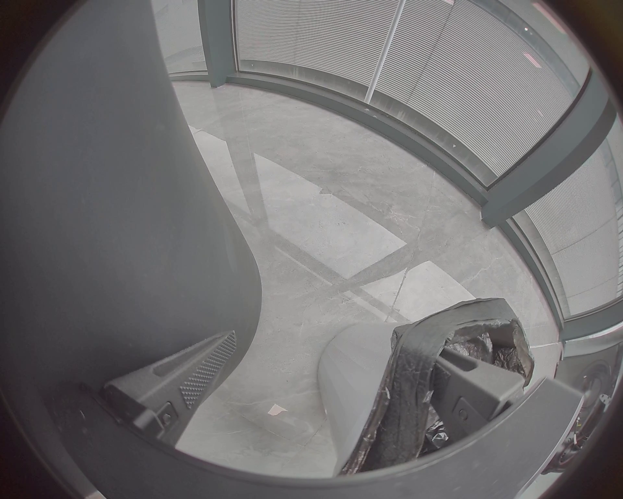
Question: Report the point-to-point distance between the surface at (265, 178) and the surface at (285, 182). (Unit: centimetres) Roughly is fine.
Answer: 5 centimeters

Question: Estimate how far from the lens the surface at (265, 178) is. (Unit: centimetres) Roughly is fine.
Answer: 39 centimeters

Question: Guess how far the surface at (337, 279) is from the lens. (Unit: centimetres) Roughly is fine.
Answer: 33 centimeters

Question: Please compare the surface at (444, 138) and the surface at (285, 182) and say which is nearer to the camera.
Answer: the surface at (285, 182)

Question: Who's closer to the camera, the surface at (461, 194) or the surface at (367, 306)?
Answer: the surface at (367, 306)

